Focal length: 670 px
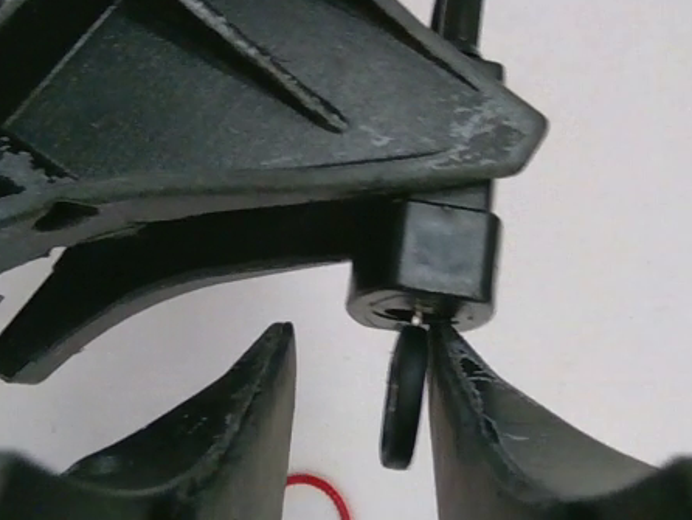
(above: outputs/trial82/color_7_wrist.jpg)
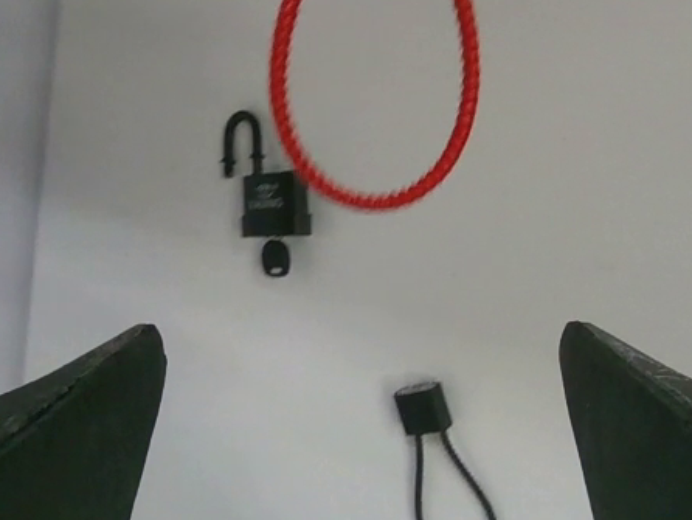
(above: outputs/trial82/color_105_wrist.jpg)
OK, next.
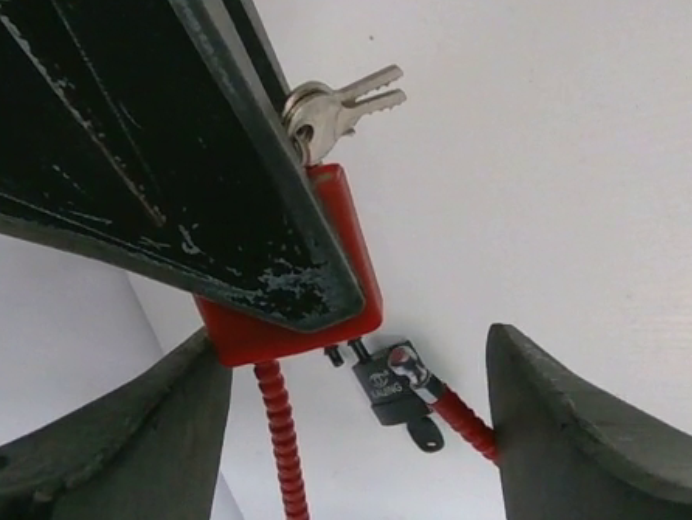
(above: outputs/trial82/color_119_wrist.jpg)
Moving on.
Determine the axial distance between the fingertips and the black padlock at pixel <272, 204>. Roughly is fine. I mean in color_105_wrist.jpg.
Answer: 26 centimeters.
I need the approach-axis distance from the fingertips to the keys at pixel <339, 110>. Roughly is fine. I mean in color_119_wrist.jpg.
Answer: 2 centimeters.
